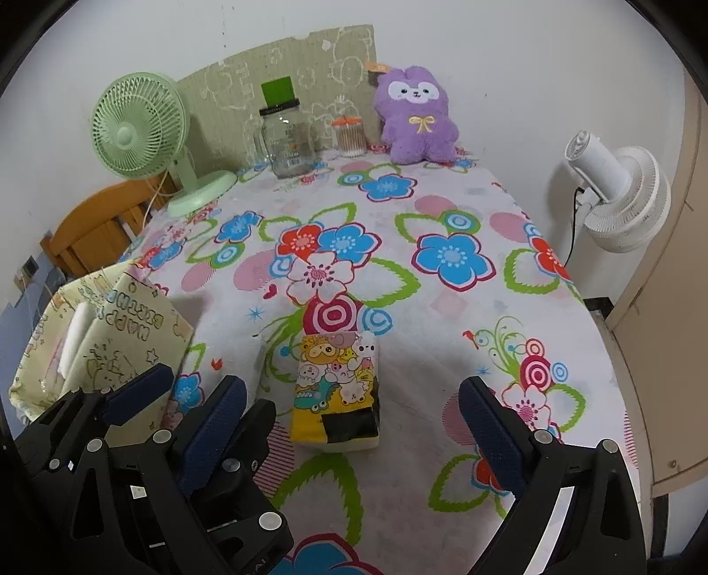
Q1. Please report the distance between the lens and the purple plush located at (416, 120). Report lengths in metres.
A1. Approximately 0.367m.

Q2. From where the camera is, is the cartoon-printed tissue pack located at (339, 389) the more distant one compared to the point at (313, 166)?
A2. no

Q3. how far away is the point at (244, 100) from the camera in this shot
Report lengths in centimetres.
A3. I'd say 43.3cm.

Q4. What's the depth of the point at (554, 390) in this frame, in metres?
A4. The depth is 0.146m.

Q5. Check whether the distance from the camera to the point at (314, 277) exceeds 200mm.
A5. yes

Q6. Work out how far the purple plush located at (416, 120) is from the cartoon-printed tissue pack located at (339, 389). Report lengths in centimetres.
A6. I'd say 42.7cm.

